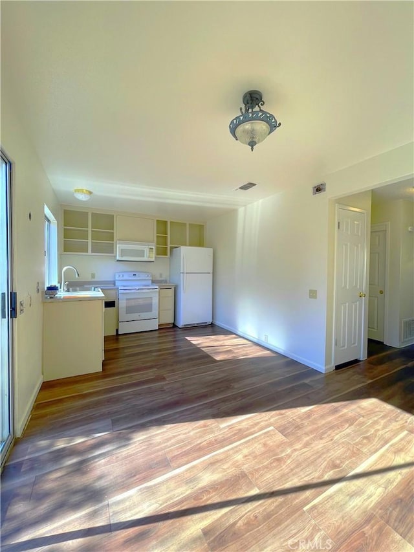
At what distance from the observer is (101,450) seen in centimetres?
163

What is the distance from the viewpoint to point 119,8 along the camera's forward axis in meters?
1.01

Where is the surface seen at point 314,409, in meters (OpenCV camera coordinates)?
(0.99, 1.24, 2.12)

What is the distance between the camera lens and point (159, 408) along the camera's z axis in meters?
2.13

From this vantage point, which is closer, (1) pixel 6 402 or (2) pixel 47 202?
(1) pixel 6 402

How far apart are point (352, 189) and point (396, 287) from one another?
7.69ft

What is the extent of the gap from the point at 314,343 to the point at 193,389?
1.67 m

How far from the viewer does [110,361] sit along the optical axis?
319 cm

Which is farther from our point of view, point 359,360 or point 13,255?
point 359,360

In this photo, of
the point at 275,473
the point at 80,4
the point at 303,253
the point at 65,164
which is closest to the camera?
the point at 80,4

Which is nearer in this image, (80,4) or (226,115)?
(80,4)

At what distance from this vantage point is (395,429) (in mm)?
1855

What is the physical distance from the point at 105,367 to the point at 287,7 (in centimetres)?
353

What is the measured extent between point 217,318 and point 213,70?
14.6ft

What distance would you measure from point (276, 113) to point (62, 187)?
126 inches

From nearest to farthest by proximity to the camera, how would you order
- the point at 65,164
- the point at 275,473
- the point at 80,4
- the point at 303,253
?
1. the point at 80,4
2. the point at 275,473
3. the point at 65,164
4. the point at 303,253

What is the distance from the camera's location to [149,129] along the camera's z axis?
1907mm

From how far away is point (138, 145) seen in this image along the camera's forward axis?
7.11ft

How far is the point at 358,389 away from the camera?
8.11 feet

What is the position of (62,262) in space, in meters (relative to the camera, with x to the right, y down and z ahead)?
(-2.84, -0.27, 4.49)

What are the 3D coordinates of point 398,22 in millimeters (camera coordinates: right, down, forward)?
(891, -1175, 1064)

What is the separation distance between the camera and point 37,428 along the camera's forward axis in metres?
1.84

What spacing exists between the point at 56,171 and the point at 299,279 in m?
3.43
